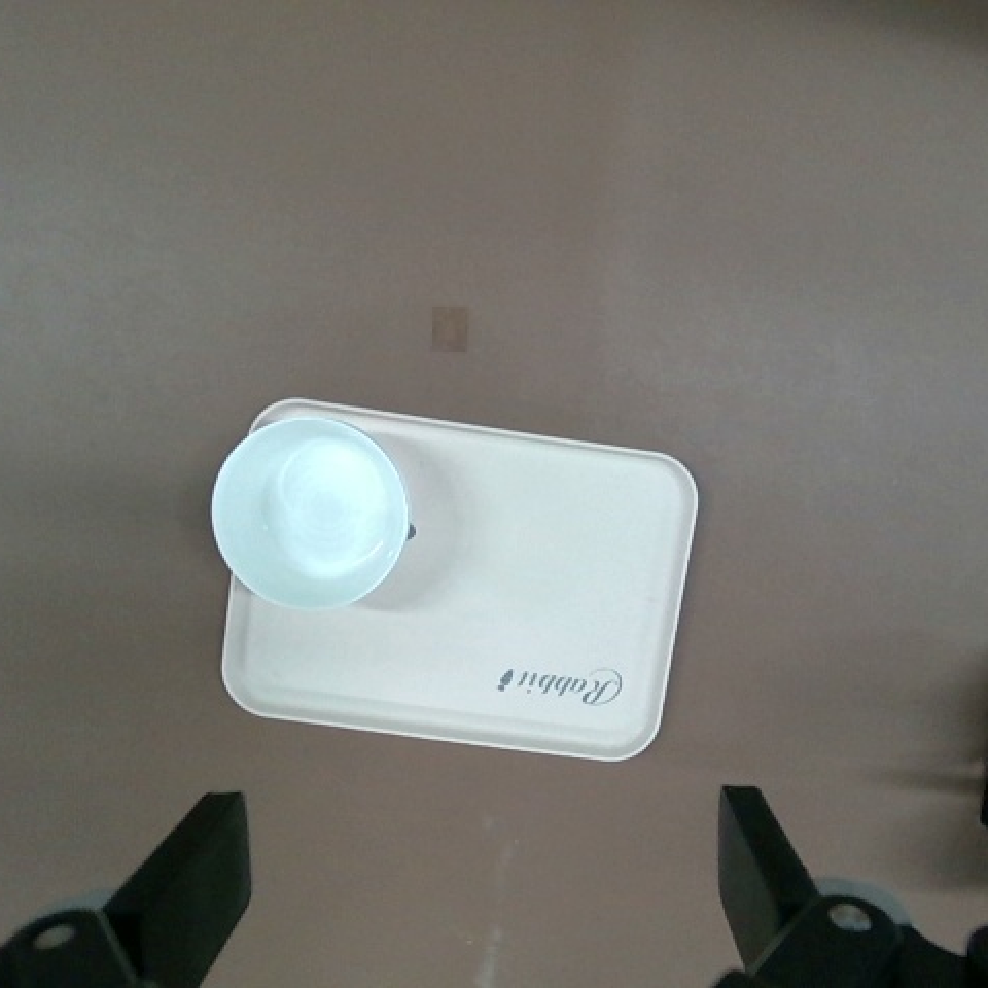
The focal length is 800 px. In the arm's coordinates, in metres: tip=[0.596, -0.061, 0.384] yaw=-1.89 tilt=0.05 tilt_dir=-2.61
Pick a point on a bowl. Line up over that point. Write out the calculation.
Bowl: at (309, 511)
Where the gripper would land: (503, 526)
Offset right in the image ≈ -0.128 m
Offset up in the image ≈ 0.017 m
Image right, in the arm's axes = (cos(yaw), sin(yaw)) = (cos(-1.89), sin(-1.89)) = (-0.314, -0.949)
Image up, in the arm's axes = (-sin(yaw), cos(yaw)) = (0.949, -0.314)
Move = offset right × image right + offset up × image up = -0.128 × (-0.314, -0.949) + 0.017 × (0.949, -0.314) = (0.056, 0.116) m
Goal = tip + move = (0.596, -0.061) + (0.056, 0.116) = (0.652, 0.055) m
Length of the move = √(0.056² + 0.116²) = 0.129 m
Lined up before moving (within 0.02 m)? 0.129 ≥ 0.02, so no
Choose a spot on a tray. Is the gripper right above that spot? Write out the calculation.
Tray: at (532, 618)
Where the gripper would land: (503, 526)
Offset right in the image ≈ 0.018 m
Offset up in the image ≈ -0.066 m
Image right, in the arm's axes = (cos(yaw), sin(yaw)) = (cos(-1.89), sin(-1.89)) = (-0.314, -0.949)
Image up, in the arm's axes = (-sin(yaw), cos(yaw)) = (0.949, -0.314)
Move = offset right × image right + offset up × image up = 0.018 × (-0.314, -0.949) + (-0.066) × (0.949, -0.314) = (-0.068, 0.004) m
Goal = tip + move = (0.596, -0.061) + (-0.068, 0.004) = (0.528, -0.057) m
Length of the move = √((-0.068)² + 0.004²) = 0.068 m
Lined up (within 0.02 m)? 0.068 ≥ 0.02, so no
